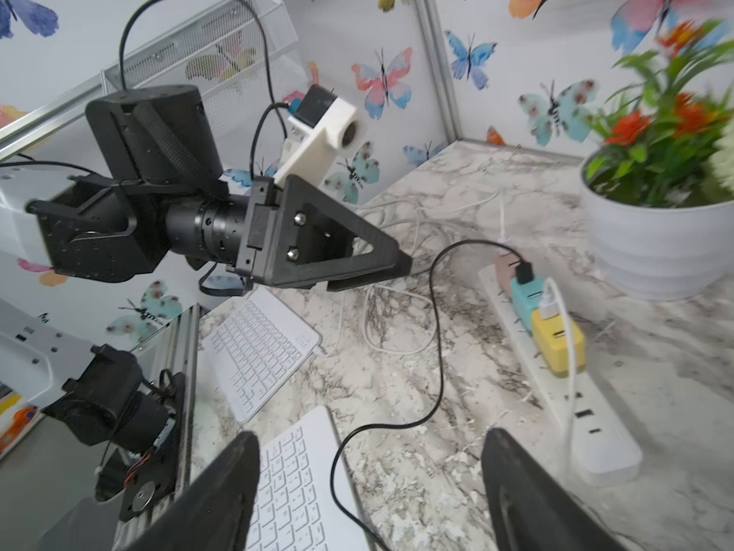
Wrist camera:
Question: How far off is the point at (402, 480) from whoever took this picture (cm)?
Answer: ~28.8 cm

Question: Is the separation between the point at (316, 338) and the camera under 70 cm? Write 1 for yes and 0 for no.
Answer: 1

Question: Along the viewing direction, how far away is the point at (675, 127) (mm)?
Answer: ~226 mm

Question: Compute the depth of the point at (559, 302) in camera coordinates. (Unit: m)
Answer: ~0.249 m

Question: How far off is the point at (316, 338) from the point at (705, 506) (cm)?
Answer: ~39.4 cm

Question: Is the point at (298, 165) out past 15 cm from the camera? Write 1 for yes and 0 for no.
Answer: 1

